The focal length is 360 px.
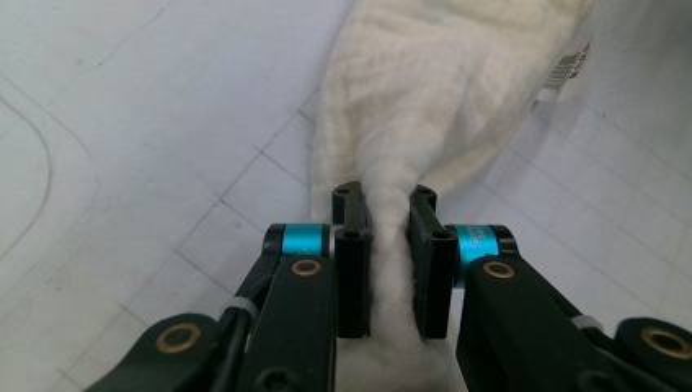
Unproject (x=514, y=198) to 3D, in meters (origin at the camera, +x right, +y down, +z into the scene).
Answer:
(0.061, 0.001, 0.128)

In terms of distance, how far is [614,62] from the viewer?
15.6 cm

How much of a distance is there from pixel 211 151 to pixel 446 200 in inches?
2.96

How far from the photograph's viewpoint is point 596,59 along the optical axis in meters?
0.154

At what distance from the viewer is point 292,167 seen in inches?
4.57

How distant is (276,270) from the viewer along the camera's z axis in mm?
69

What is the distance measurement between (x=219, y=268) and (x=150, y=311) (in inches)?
0.82

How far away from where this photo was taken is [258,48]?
126 mm

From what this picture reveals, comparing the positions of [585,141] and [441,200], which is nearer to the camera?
[441,200]

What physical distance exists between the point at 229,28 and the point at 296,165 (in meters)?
0.057

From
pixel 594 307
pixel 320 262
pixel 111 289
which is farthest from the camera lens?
pixel 594 307

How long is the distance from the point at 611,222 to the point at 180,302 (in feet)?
0.499

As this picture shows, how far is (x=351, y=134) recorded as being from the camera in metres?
0.096

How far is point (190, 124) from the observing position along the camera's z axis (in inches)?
4.47

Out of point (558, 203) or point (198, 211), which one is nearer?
point (198, 211)

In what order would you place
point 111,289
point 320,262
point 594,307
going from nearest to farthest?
point 320,262 < point 111,289 < point 594,307

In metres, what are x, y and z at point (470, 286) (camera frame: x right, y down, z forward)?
(0.024, 0.017, 0.067)

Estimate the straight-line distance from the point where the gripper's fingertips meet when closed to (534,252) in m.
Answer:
0.059

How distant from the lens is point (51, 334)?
0.092 metres

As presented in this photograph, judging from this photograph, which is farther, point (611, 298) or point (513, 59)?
point (611, 298)

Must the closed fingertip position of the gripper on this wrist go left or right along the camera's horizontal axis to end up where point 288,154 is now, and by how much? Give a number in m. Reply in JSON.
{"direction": "left", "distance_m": 0.029}

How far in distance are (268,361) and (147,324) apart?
6.6 centimetres

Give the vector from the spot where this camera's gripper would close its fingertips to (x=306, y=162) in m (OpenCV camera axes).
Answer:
(-0.023, -0.018, 0.004)

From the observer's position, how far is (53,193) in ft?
0.331

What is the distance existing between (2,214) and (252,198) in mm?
67

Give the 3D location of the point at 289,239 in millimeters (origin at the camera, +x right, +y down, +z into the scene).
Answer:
(-12, 10, 79)

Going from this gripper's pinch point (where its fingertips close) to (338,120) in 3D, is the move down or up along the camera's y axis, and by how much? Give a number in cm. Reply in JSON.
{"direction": "up", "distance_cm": 2.8}
